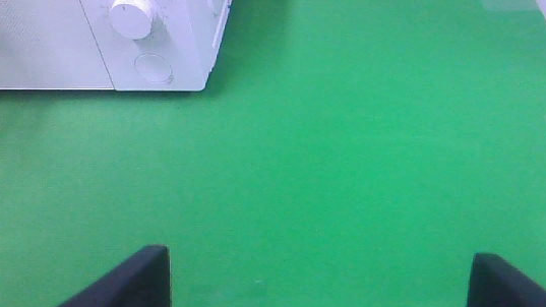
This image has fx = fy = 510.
### How much more must the gripper move forward for its fingers to be level with the round button at (131, 12)?
Options: 49.8 centimetres | 71.1 centimetres | 34.9 centimetres
34.9 centimetres

### How far should you strafe to line up with the round button at (131, 12)?
Options: left: 15.6 centimetres | right: 15.6 centimetres
left: 15.6 centimetres

### Robot, how far up or down in your own frame do you need to shift to line up with the round button at (131, 12)?
Options: up: 2.8 centimetres | down: 2.8 centimetres
up: 2.8 centimetres

